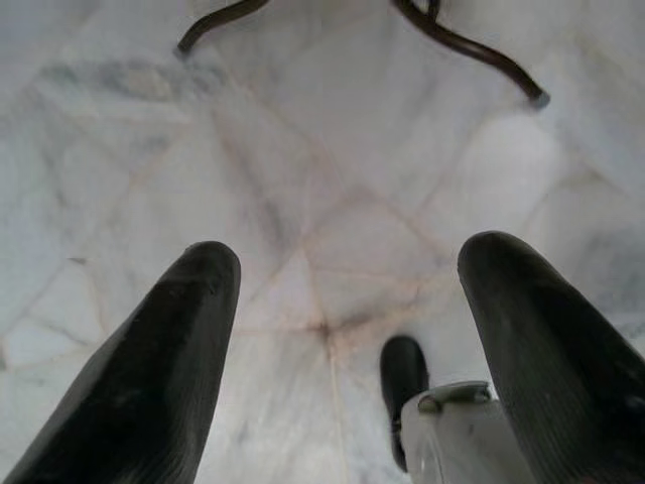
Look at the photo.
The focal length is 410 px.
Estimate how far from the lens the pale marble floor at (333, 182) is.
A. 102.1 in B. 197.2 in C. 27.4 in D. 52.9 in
C
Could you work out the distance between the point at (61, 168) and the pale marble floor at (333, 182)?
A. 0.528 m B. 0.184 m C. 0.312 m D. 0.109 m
A
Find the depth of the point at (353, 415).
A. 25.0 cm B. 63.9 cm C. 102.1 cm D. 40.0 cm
B
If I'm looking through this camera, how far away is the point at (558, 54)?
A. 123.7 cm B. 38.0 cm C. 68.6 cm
C
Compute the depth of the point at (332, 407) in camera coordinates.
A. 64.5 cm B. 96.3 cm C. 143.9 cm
A
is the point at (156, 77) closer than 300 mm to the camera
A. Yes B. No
B
